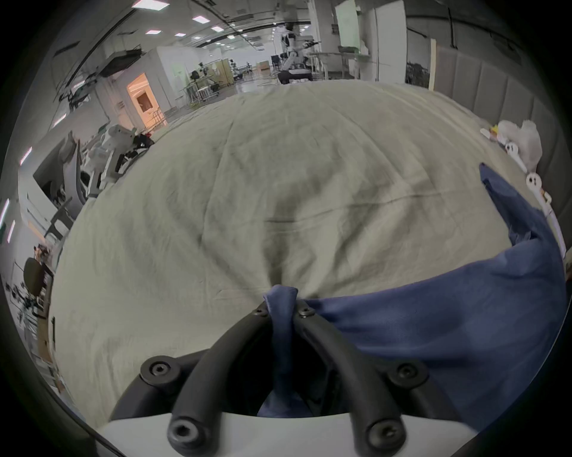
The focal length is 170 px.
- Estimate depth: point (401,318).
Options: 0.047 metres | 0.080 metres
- 0.080 metres
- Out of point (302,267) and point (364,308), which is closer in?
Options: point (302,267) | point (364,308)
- point (364,308)
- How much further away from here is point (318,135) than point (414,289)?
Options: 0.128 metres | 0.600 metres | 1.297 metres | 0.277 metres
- 0.128 metres
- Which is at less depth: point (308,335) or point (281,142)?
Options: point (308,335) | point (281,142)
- point (308,335)
